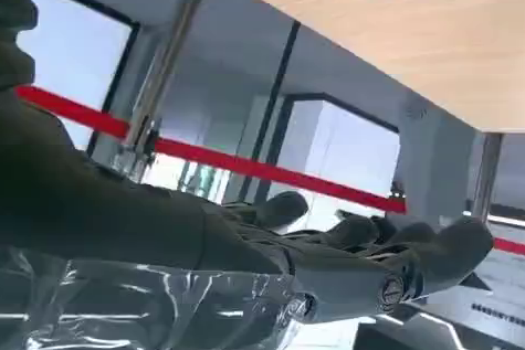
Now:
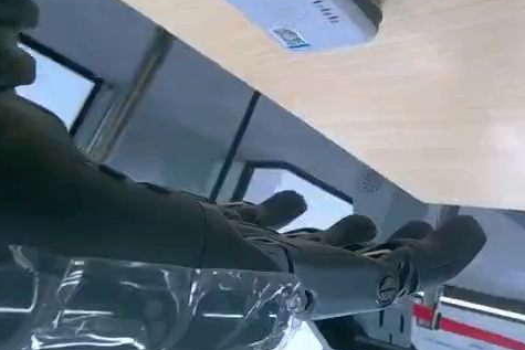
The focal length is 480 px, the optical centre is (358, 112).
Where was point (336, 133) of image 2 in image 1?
[395, 68]
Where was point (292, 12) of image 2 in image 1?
out of view
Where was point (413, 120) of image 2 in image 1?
[480, 52]
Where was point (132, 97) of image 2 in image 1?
[174, 41]
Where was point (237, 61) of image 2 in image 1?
[294, 2]
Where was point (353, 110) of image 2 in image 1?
[415, 45]
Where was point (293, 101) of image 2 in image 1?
[352, 38]
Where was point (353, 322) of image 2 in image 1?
hidden
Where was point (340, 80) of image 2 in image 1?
[405, 14]
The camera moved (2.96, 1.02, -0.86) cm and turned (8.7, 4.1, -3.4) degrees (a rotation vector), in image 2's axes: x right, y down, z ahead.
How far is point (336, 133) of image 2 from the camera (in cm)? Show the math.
Match in image 1: (395, 68)
Lens distortion: small
Without the rotation = (395, 68) rotated by (-8.7, -4.1, 3.4) degrees = (361, 142)
Shift in x = 361 − 336 = 25 px
Pixels from centre = 361 − 358 = 3 px
Depth = (focal length × move right − pixels from centre × move ahead) ÷ shift = (480 × 2.96 − 3 × (-0.86)) ÷ 25 = (1420.8 − (-2.58)) ÷ 25 = 1423.38 ÷ 25 = 56.9 cm
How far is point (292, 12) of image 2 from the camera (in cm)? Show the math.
Match in image 1: out of view, so can't triangulate
Estimated depth ≈ 30.8 cm
